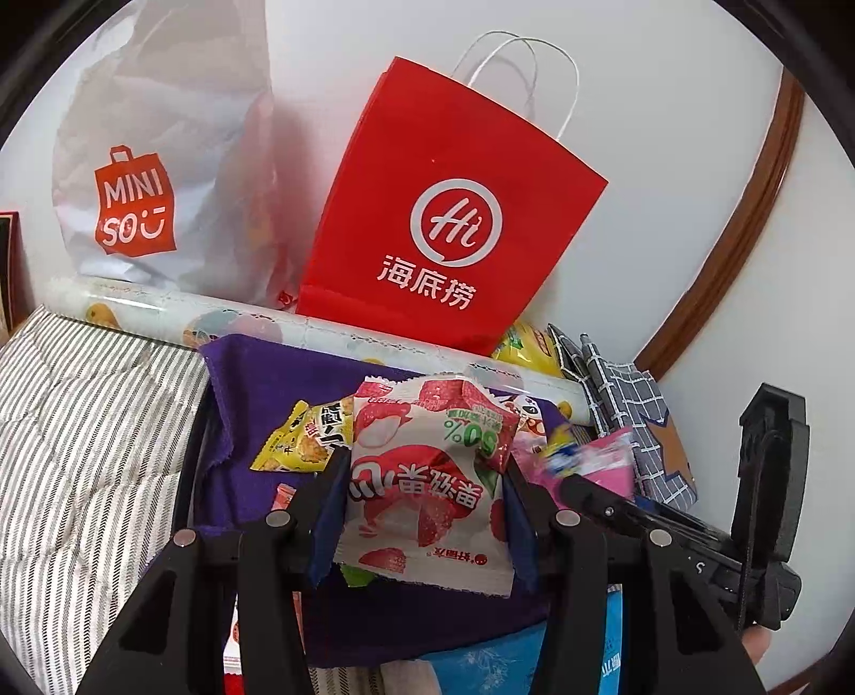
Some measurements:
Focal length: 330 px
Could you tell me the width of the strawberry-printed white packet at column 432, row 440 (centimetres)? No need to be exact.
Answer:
5 centimetres
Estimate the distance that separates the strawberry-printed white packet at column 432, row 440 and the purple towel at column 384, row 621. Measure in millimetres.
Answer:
122 millimetres
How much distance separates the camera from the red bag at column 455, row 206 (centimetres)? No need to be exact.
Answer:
26 centimetres
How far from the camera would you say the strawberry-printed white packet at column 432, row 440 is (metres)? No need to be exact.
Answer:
0.10 metres
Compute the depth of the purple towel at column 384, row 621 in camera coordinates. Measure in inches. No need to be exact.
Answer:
5 inches
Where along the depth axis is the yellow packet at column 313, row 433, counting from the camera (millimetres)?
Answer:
176 millimetres
